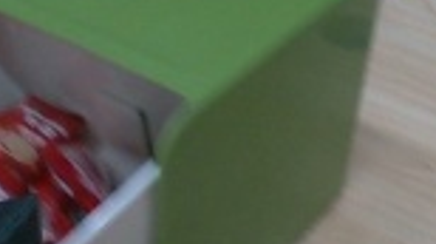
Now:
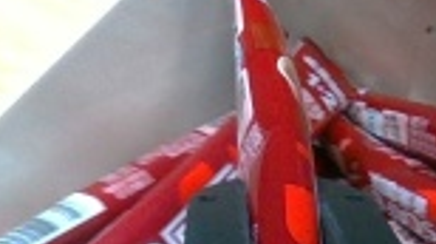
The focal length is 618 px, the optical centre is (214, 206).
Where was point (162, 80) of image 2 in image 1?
out of view
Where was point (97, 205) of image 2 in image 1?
out of view
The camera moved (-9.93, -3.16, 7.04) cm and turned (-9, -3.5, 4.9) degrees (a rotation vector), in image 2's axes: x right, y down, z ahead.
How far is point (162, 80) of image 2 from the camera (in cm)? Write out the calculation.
Same point in image 1: out of view, so can't triangulate
Depth by eye: about 17.0 cm
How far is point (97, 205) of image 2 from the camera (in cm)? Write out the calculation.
Same point in image 1: out of view, so can't triangulate
Depth by eye: about 13.9 cm
